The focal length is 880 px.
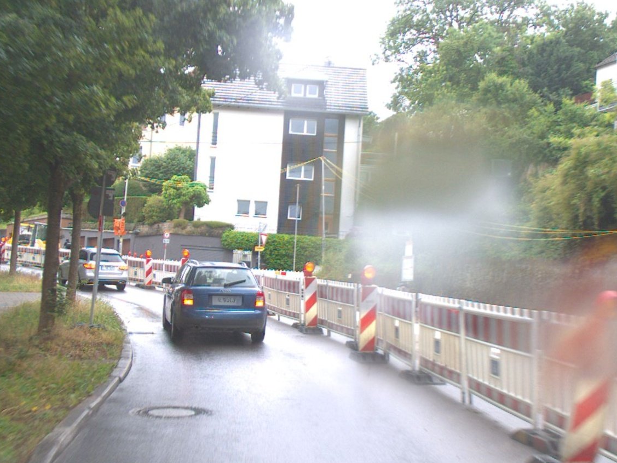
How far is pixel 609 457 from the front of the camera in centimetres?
628

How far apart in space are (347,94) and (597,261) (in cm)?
3694

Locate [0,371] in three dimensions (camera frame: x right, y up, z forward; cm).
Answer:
(-349, -151, 1010)

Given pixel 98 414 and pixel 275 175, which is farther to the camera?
pixel 275 175

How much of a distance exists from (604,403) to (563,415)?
1.30 m

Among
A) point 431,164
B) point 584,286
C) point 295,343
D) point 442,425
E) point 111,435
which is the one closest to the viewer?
point 111,435

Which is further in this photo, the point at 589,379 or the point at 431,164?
the point at 431,164

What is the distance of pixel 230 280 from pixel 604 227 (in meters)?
12.3

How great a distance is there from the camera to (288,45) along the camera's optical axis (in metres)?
13.8

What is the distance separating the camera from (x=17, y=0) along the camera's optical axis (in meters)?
6.95

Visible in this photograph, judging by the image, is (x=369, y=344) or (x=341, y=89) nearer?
(x=369, y=344)

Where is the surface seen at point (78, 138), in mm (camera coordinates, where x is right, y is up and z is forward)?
(-2739, 1057, 10676)

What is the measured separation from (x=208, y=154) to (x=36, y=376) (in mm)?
47978

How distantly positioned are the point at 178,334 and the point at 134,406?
6.84 meters

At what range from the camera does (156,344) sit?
15.3 m

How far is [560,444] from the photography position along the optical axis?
627 cm

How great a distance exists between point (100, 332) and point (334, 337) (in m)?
5.01

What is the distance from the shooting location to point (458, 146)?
5860 centimetres

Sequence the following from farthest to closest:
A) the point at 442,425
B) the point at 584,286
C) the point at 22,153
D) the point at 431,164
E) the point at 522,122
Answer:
the point at 522,122
the point at 431,164
the point at 584,286
the point at 22,153
the point at 442,425

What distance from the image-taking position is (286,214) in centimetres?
5655

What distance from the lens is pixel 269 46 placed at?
14120mm

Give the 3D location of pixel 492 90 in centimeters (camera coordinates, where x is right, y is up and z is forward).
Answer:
(1274, 925, 6107)

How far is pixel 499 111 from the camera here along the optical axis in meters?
60.7
